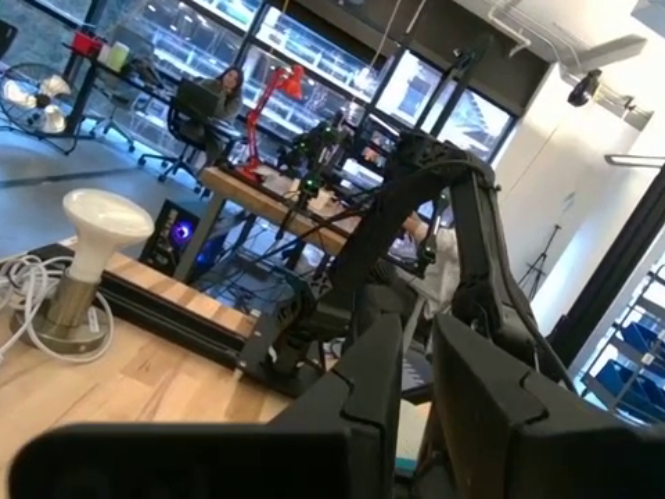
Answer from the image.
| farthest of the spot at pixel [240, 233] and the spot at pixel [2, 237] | The spot at pixel [240, 233]. |
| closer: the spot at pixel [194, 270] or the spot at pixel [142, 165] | The spot at pixel [194, 270]. |
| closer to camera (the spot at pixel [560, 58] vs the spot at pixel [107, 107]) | The spot at pixel [560, 58]. |
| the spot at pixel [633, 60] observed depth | 332 centimeters. |
